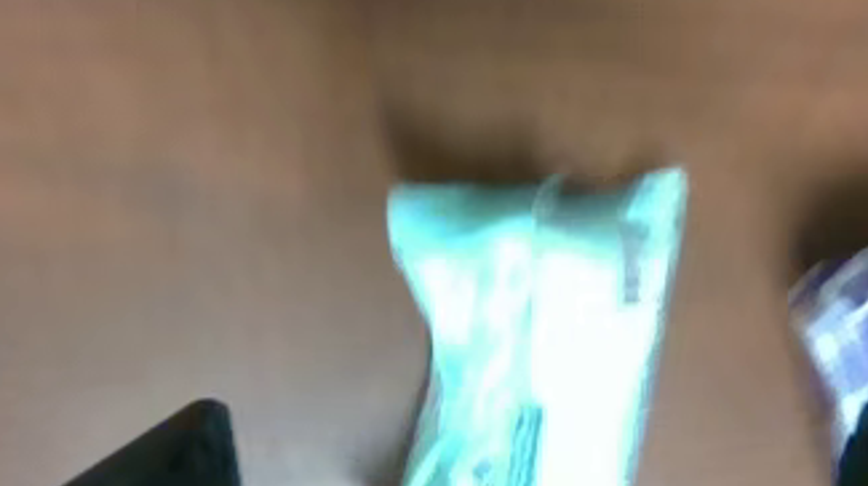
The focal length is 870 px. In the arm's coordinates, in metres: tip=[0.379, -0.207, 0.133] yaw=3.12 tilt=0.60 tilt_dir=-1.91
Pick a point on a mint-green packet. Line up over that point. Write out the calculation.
Mint-green packet: pixel (535, 263)
Going straight down, the gripper lands at: (431, 332)
Offset right in the image ≈ 0.022 m
Offset up in the image ≈ 0.017 m
Image right, in the arm's axes = (cos(yaw), sin(yaw)) = (cos(3.12), sin(3.12)) = (-1.000, 0.022)
Image up, in the arm's axes = (-sin(yaw), cos(yaw)) = (-0.022, -1.000)
Move = offset right · image right + offset up · image up = 0.022 · (-1.000, 0.022) + 0.017 · (-0.022, -1.000) = (-0.022, -0.017) m
New position = tip + move = (0.379, -0.207) + (-0.022, -0.017) = (0.357, -0.224) m
Distance to move = √((-0.022)² + (-0.017)²) = 0.028 m
Lined up already (within 0.02 m)? 0.028 ≥ 0.02, so no
